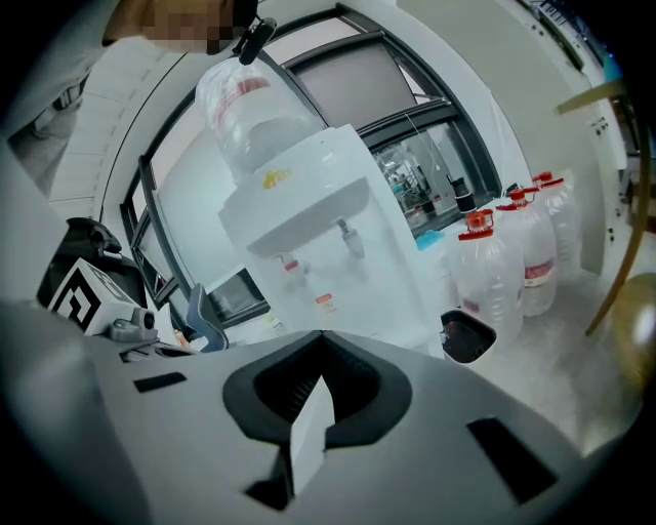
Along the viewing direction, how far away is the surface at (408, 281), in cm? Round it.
I'd say 27 centimetres.

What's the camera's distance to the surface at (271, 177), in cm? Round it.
Somewhere near 24 centimetres.

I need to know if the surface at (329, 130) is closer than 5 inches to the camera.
no

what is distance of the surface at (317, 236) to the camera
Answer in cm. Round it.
Depth: 29 centimetres.

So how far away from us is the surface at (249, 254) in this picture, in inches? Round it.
11 inches or so.

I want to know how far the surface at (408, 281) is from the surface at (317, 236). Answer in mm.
It's about 194 millimetres.

